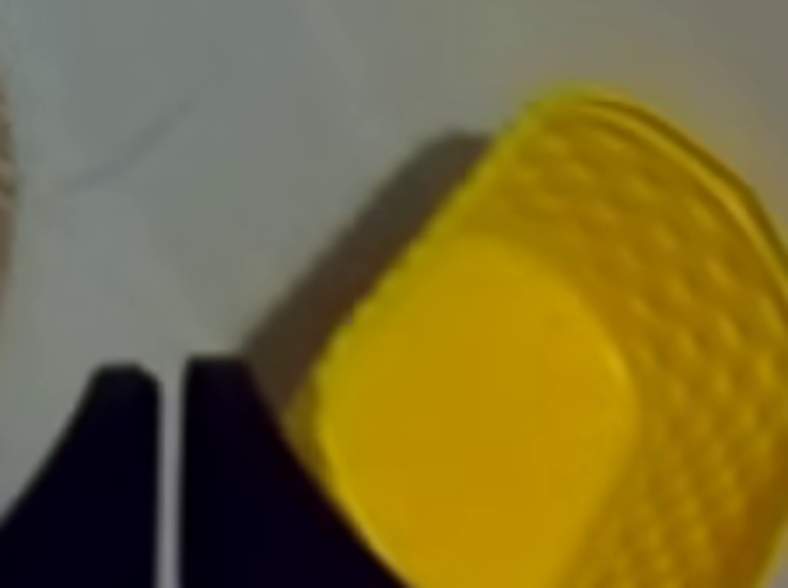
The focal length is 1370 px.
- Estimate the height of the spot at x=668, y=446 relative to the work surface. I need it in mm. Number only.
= 18
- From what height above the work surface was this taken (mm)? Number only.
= 447
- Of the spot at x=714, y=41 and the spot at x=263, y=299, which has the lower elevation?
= spot at x=263, y=299
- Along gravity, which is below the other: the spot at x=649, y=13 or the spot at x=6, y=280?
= spot at x=6, y=280
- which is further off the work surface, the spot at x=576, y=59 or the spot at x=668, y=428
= spot at x=576, y=59
